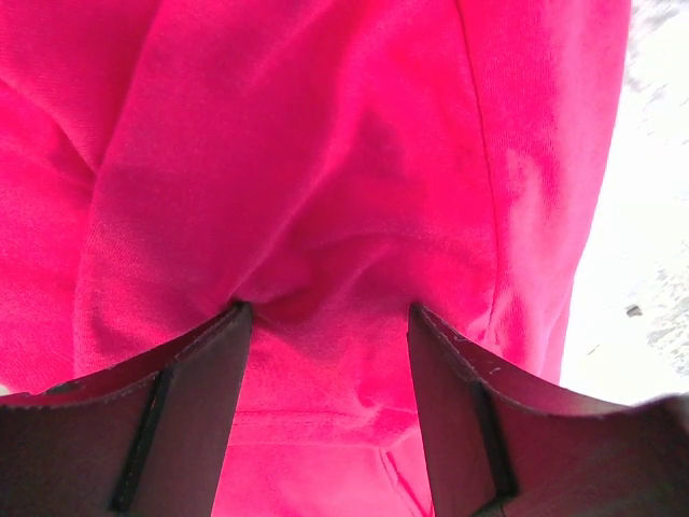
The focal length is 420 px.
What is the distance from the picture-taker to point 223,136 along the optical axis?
11.4 cm

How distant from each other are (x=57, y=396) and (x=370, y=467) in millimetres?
164

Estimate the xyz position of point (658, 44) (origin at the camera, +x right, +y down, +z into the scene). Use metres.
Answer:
(0.107, -0.073, 0.141)

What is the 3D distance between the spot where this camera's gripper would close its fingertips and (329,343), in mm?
11

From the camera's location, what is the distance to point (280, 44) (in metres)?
0.107

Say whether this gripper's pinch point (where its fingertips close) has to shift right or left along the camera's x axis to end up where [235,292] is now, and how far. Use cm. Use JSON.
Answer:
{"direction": "left", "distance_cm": 2.9}

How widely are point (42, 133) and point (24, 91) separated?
1.2 cm

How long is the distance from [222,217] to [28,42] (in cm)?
5.9

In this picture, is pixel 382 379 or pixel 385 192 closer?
pixel 385 192

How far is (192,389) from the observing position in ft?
0.319

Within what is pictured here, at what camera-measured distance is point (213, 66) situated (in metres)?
0.105

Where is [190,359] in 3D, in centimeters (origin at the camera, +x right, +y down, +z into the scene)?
(-3.5, 2.2, 9.6)

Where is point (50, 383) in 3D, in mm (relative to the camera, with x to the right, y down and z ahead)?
(-95, 40, 135)

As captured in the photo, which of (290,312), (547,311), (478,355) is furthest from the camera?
(547,311)

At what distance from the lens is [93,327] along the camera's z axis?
0.127 m

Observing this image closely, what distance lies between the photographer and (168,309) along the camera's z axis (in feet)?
0.431

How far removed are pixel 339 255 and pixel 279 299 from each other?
0.083 feet

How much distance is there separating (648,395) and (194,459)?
1.284ft

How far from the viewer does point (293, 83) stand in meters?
0.113

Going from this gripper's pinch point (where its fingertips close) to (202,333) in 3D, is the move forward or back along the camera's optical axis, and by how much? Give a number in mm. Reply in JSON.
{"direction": "back", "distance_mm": 38}

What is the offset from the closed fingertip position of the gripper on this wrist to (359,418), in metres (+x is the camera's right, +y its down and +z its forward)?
(0.012, 0.046, 0.022)

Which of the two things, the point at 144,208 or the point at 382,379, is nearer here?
the point at 144,208

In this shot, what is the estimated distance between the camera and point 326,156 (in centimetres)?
12.3

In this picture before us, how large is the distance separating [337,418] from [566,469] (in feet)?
0.423

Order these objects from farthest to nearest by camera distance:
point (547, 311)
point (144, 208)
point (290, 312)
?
point (547, 311) > point (290, 312) > point (144, 208)

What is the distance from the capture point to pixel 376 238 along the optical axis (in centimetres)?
13.8

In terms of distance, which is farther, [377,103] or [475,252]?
[475,252]
